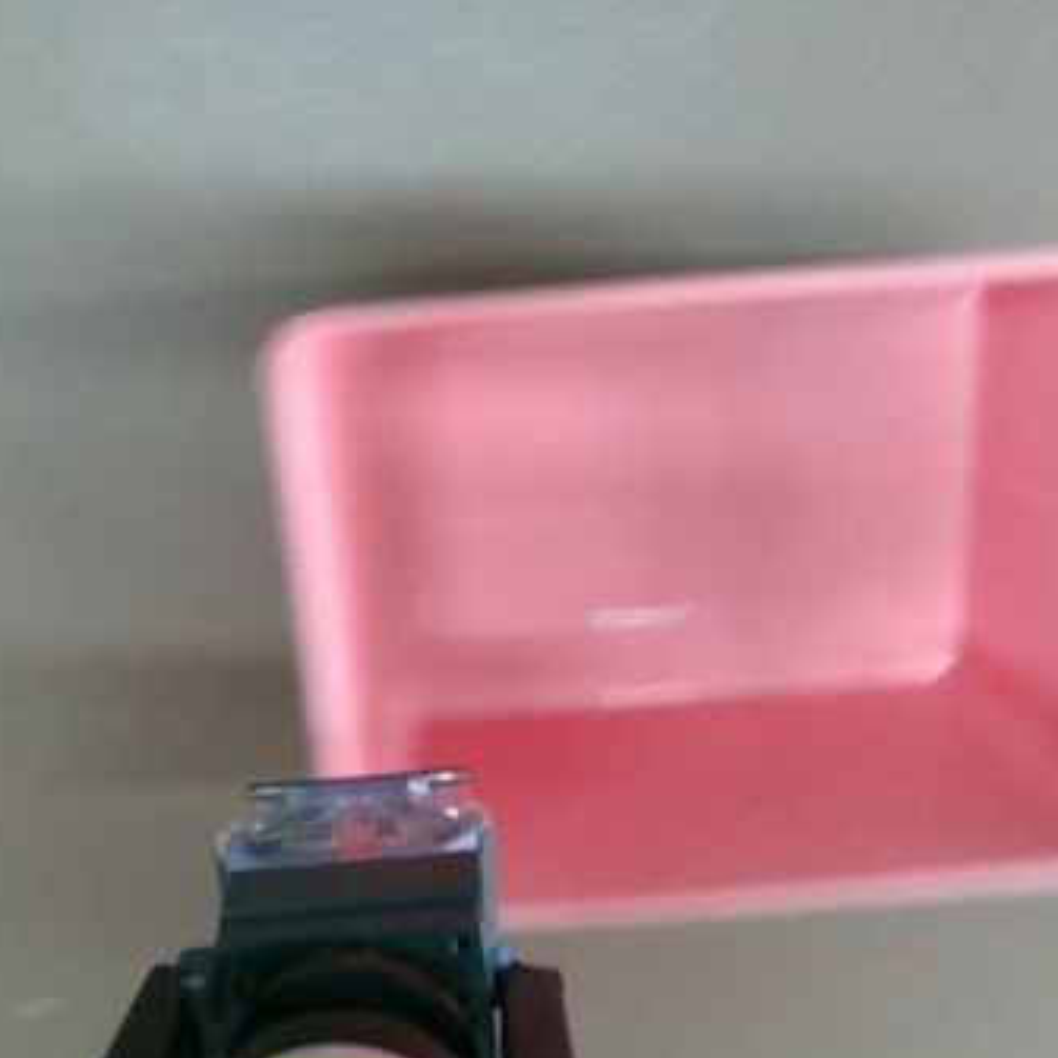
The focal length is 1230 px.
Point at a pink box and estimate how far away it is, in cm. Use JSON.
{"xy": [781, 585], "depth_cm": 26.8}
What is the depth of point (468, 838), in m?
0.159
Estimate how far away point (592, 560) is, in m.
0.265
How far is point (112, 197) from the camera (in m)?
0.241
